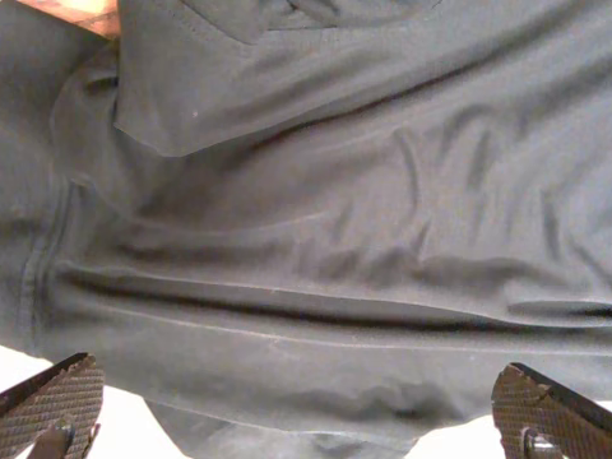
- How far is the fabric at (313, 256) in front of your fingers, counting only the gripper's forward direction?
- 16.0 centimeters
- Relative to the gripper, how far over to the left or right is the fabric at (313, 256)?
- Right 0.8 centimeters
